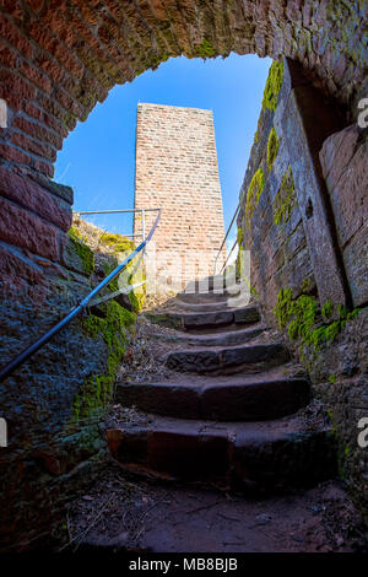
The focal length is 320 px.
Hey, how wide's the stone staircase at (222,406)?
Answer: Roughly 1.28 m.
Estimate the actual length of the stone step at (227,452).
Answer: About 1.43 m, I think.
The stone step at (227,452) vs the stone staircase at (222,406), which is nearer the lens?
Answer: The stone step, I think.
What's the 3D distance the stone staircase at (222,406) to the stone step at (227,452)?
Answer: They're about 0.39 m apart.
